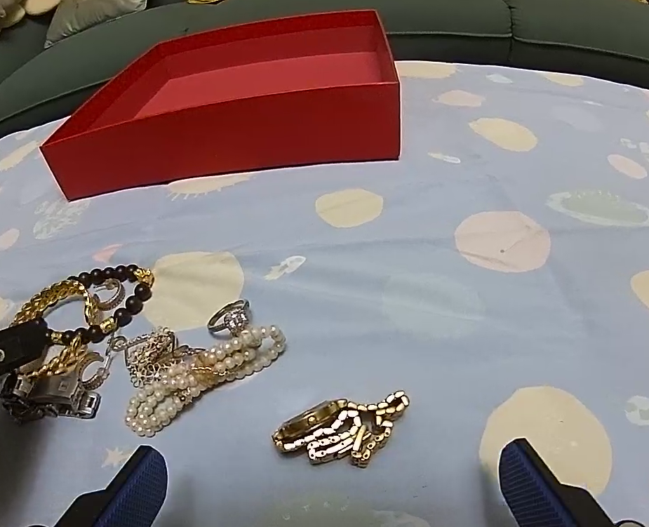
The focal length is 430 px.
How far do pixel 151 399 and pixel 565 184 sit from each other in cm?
24.2

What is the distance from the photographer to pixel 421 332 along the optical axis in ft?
0.531

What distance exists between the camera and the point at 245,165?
0.261 meters

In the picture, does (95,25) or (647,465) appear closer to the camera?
(647,465)

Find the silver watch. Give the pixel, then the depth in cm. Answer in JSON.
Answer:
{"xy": [52, 396], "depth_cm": 15.4}

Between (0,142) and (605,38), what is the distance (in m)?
1.138

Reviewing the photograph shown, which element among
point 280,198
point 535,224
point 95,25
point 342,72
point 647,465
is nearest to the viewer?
point 647,465

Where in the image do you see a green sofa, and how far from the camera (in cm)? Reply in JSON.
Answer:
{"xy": [442, 17], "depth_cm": 77.0}

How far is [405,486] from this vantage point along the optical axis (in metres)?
0.120

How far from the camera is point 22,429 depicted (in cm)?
14.7

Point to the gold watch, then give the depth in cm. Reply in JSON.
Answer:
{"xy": [340, 424], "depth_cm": 12.9}

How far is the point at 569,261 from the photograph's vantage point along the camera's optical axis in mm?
180

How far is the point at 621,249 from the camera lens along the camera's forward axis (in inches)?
7.19

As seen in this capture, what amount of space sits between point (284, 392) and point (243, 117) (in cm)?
16.0

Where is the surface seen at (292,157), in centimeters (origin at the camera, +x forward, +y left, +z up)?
(25.6, 1.9, 6.4)

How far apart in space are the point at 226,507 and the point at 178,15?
3.752ft

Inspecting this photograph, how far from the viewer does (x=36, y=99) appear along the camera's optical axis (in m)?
0.905

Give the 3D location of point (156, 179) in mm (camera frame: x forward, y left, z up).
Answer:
(268, 110, 58)

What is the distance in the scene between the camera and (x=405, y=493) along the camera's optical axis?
0.118 m

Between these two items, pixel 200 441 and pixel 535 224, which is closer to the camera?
pixel 200 441
